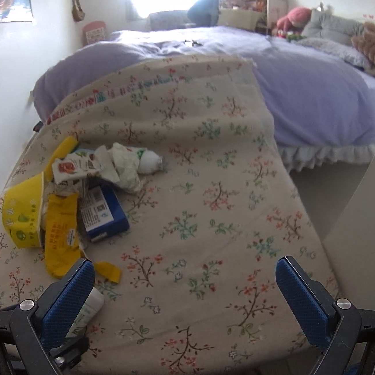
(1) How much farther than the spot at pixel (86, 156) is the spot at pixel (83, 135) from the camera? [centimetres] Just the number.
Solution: 5.6
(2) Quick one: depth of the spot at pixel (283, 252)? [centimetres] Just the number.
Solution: 18.7
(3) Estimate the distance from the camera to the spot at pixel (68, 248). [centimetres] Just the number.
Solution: 17.8
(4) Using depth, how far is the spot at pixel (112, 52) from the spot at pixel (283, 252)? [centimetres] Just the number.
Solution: 43.4
